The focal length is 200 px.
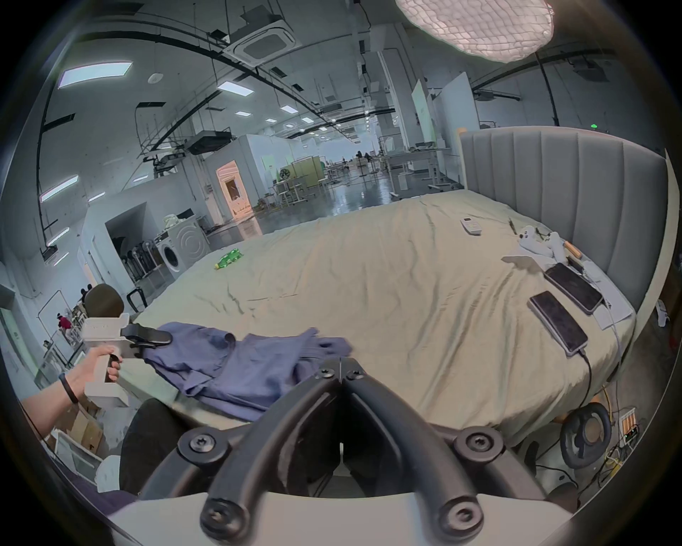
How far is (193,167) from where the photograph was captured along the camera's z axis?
574.8cm

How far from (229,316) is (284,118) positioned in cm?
846.4

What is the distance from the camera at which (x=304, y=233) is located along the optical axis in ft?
3.35

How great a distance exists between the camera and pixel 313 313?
45.9 cm

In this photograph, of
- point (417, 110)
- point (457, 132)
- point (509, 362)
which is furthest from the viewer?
point (417, 110)

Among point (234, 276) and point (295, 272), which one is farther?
point (234, 276)

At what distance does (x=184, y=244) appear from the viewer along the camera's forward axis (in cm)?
228.3

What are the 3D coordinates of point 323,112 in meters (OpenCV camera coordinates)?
(-0.682, -6.123, 6.065)

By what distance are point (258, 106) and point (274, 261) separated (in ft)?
26.90

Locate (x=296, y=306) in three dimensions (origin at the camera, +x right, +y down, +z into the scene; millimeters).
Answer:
(-112, 85, 495)

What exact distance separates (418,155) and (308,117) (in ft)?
19.16

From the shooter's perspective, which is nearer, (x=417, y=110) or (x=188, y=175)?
(x=417, y=110)

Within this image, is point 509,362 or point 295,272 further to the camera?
point 295,272

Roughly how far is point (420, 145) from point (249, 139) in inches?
239.73

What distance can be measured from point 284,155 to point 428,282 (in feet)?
26.83

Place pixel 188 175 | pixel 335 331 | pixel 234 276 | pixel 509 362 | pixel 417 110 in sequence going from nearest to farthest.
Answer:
pixel 509 362 < pixel 335 331 < pixel 234 276 < pixel 417 110 < pixel 188 175

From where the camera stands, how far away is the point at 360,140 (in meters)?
6.44

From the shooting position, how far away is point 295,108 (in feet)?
19.27

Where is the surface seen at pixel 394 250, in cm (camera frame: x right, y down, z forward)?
(16.5, -7.2, 60.9)

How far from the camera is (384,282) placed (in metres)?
0.49

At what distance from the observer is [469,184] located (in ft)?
3.11

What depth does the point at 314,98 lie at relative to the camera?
5880 millimetres

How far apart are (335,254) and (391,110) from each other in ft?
25.82
